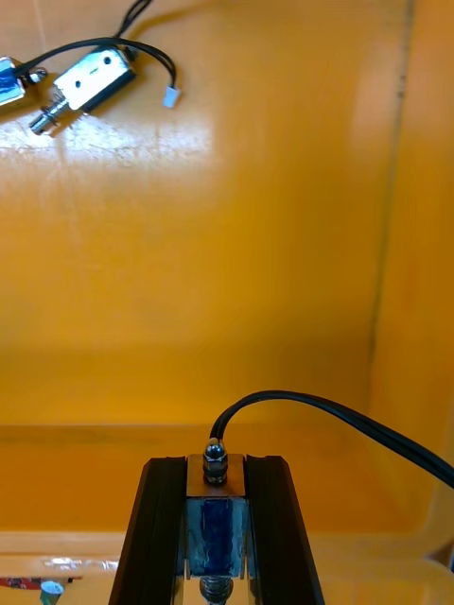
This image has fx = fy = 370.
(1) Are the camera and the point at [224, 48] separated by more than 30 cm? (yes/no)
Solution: no
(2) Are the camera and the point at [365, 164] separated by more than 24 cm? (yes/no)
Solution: no
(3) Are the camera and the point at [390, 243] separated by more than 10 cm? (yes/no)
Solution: yes
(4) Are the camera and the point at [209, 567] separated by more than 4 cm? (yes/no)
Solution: yes
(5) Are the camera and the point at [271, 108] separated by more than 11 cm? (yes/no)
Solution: yes
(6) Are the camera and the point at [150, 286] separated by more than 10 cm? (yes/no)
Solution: yes
